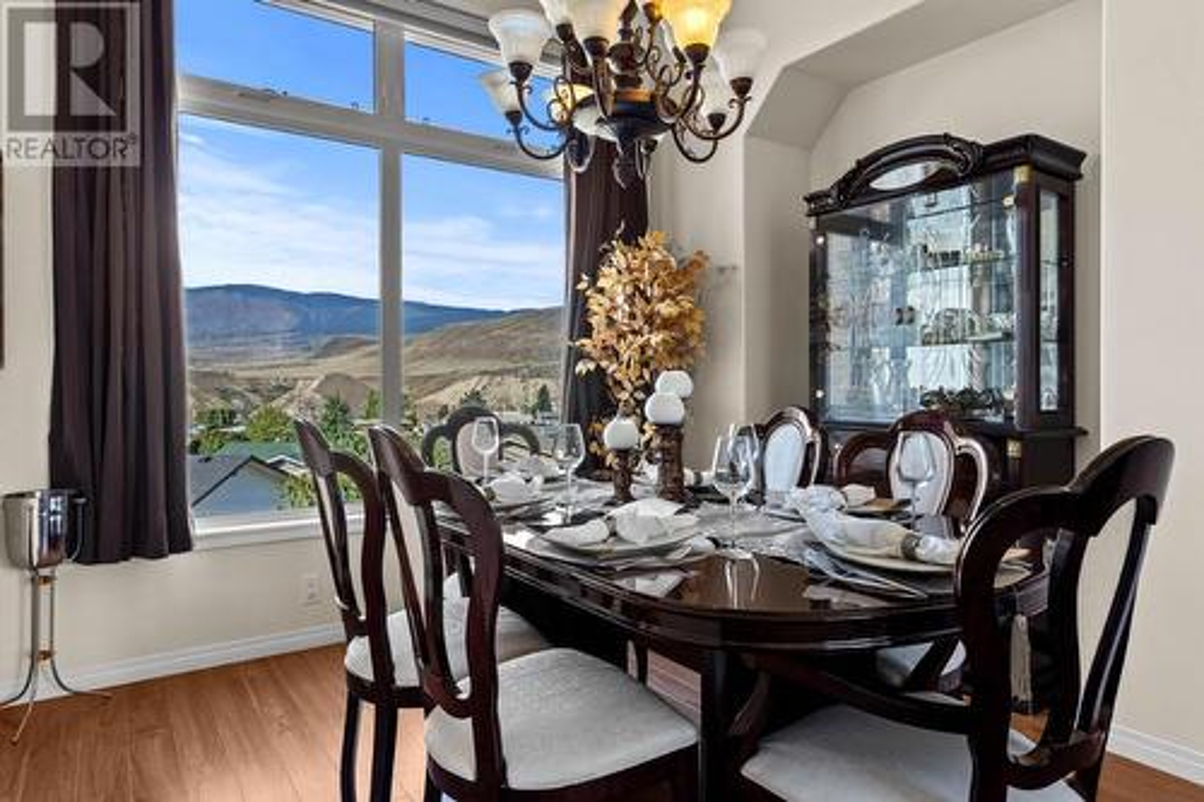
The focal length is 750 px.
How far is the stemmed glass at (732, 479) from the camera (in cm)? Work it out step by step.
Edges: (737, 426), (730, 545)
Actual span ~ 27.7 cm
Span in the image = sqrt((737 - 730)**2 + (545 - 426)**2) = 119 px
Depth = focal length * actual span / span in the image = 750 * 27.7 / 119 = 174.6 cm
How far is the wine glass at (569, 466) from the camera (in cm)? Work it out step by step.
Edges: (568, 423), (568, 523)
Actual span ~ 29.1 cm
Span in the image = 523 - 423 = 100 px
Depth = focal length * actual span / span in the image = 750 * 29.1 / 100 = 218.2 cm
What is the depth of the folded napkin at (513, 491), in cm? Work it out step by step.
Edges: (484, 487), (541, 490)
Actual span ~ 15.6 cm
Span in the image = sqrt((541 - 484)**2 + (490 - 487)**2) = 57 px
Depth = focal length * actual span / span in the image = 750 * 15.6 / 57 = 205.3 cm
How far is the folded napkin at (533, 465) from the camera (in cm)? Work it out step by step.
Edges: (505, 462), (558, 468)
Actual span ~ 17.0 cm
Span in the image = sqrt((558 - 505)**2 + (468 - 462)**2) = 53 px
Depth = focal length * actual span / span in the image = 750 * 17.0 / 53 = 240.6 cm
